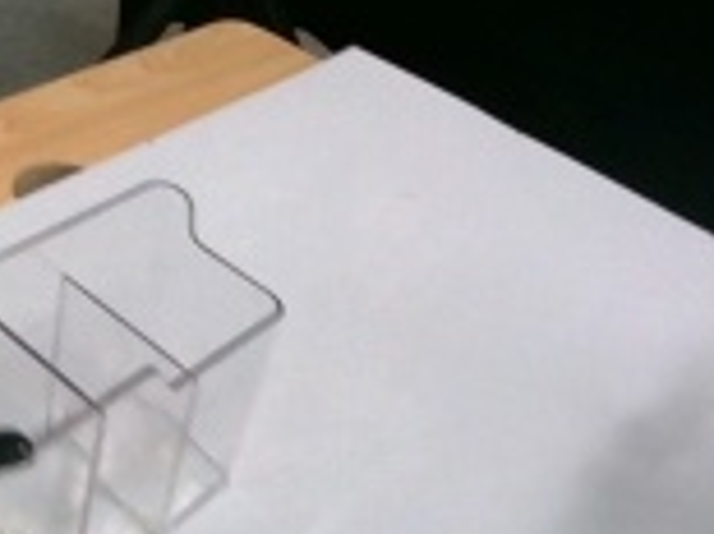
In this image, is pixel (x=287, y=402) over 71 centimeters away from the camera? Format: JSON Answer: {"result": false}
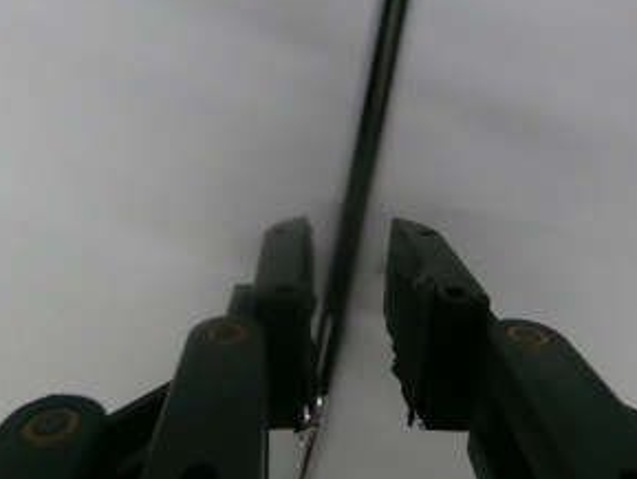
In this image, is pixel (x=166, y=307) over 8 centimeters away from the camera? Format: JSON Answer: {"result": true}
